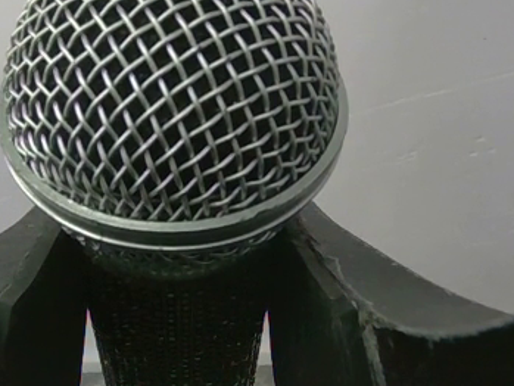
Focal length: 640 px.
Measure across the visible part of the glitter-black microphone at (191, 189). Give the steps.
Physical size ≈ 4.1 cm
Edges: (74, 235), (346, 129)
Size in the image = √((346 - 74)² + (235 - 129)²) = 292 px
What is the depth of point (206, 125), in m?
0.077
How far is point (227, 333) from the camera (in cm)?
11.5
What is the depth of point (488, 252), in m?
0.547
